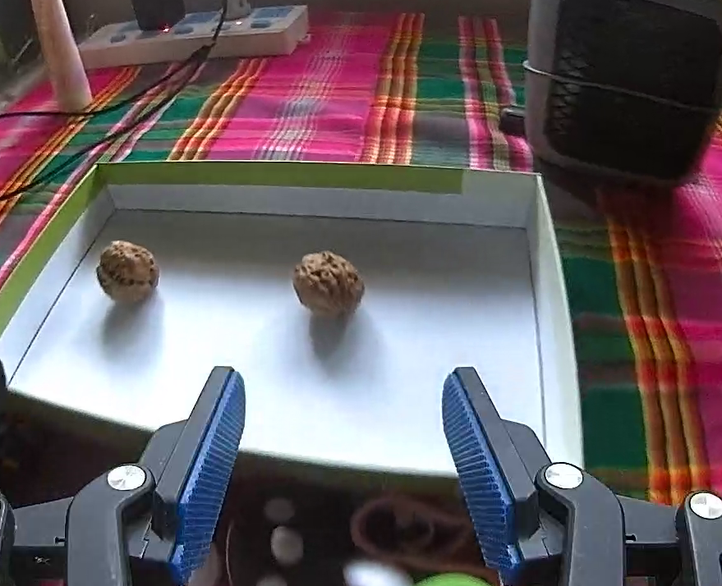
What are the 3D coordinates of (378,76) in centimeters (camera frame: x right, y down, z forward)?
(1.5, -17.3, 37.9)

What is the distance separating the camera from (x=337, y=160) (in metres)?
0.300

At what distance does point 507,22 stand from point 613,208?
12.31 inches

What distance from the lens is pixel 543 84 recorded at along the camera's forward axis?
24.8 cm

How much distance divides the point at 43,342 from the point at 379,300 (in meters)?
0.168

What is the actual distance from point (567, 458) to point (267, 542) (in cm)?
9.5

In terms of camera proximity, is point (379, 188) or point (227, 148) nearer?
point (379, 188)

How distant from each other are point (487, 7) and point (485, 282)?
0.423m

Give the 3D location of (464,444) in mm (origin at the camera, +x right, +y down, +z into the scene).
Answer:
(22, 32, 103)

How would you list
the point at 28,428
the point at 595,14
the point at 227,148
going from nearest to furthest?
the point at 28,428 < the point at 595,14 < the point at 227,148

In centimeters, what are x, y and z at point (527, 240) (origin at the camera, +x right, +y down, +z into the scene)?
(8.4, -2.5, 24.3)

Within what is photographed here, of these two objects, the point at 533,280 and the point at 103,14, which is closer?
the point at 533,280

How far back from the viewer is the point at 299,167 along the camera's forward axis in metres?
0.243

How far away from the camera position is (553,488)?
78mm

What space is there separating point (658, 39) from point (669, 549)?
0.239m

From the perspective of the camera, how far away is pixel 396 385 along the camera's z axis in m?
0.199

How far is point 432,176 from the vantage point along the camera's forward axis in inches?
9.30

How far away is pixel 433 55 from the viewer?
40.4 centimetres

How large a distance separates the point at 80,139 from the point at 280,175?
21.9 cm

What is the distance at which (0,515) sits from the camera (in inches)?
2.44

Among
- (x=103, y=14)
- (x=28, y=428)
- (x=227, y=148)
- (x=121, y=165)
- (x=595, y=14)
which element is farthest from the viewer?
(x=103, y=14)

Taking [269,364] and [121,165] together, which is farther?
[121,165]

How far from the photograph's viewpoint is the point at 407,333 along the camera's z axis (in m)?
0.214
